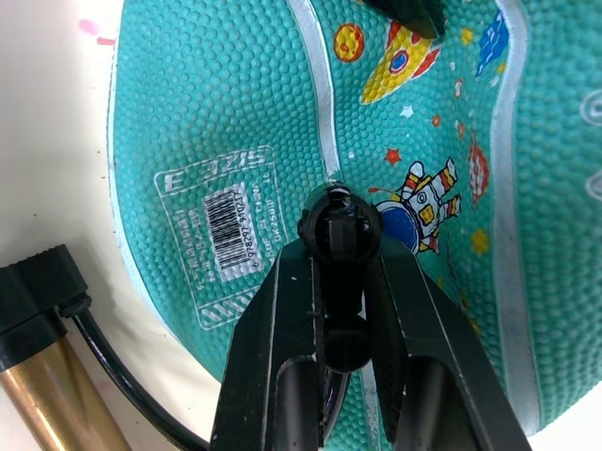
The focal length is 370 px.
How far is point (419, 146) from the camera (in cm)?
10.7
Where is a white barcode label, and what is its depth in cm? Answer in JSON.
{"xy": [235, 248], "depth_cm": 10.9}
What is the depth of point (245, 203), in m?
0.108
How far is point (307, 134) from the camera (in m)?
0.108
